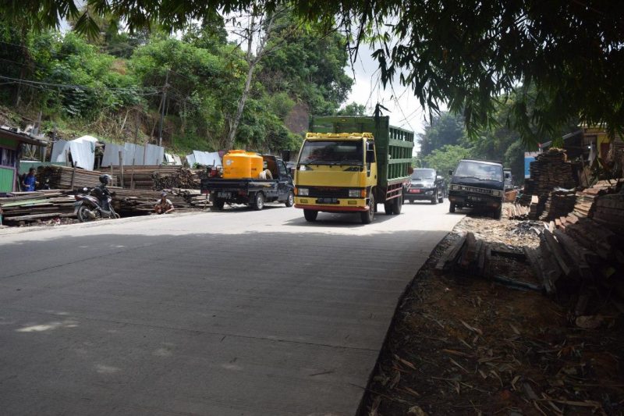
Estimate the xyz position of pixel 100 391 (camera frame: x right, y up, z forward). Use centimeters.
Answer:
(-144, -125, 347)

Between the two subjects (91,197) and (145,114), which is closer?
(91,197)

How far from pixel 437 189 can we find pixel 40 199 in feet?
68.8

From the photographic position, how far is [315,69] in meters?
47.5

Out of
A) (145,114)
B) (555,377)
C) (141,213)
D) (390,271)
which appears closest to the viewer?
(555,377)

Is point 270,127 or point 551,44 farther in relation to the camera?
point 270,127

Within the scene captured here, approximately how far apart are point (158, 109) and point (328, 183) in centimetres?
2351

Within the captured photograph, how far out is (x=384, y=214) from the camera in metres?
18.9

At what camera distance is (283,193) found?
21.7 metres

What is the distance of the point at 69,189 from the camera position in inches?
758

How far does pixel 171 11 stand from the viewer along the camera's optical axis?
6711mm

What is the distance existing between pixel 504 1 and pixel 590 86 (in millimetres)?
1511

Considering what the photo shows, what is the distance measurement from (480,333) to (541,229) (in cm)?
954

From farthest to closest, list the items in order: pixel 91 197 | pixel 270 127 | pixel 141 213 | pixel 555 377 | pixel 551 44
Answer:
pixel 270 127 > pixel 141 213 > pixel 91 197 > pixel 551 44 > pixel 555 377

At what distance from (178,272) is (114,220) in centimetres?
783

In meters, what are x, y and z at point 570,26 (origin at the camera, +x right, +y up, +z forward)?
(2.93, 2.06, 5.79)

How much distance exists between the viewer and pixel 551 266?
23.4 ft

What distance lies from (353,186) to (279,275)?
23.7ft

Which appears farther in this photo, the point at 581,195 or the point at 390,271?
the point at 581,195

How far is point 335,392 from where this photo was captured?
3645 millimetres

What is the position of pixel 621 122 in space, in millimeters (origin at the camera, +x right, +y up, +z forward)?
(3791, 1052, 6258)

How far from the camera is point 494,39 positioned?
579 centimetres

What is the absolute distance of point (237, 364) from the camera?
406cm
